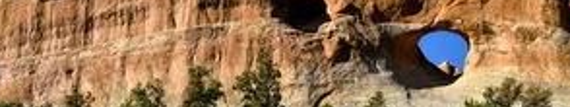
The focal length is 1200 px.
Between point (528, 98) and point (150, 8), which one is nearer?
point (528, 98)

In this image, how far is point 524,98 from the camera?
51.7 meters

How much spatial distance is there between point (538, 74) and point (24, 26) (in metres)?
29.2

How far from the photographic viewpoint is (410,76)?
195ft

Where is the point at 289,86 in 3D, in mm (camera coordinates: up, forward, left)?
(-1588, 58137, -240)

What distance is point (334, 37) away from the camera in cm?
5911

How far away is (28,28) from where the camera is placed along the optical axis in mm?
68391

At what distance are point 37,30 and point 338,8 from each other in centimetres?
1756

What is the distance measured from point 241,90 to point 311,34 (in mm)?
5902

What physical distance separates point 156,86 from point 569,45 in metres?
20.4

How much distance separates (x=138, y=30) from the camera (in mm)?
64162

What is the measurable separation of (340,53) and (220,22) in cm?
702

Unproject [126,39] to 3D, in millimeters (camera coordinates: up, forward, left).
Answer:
(719, 64214, 8300)

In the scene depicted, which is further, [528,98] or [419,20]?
[419,20]

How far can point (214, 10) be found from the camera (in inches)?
2449

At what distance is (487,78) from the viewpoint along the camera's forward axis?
57.4m

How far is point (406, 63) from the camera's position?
6050 cm

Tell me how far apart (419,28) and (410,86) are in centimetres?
388

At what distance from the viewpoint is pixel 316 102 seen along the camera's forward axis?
187 ft

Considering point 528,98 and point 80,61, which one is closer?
point 528,98

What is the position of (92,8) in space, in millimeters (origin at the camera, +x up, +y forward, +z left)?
(2431, 66397, 10460)
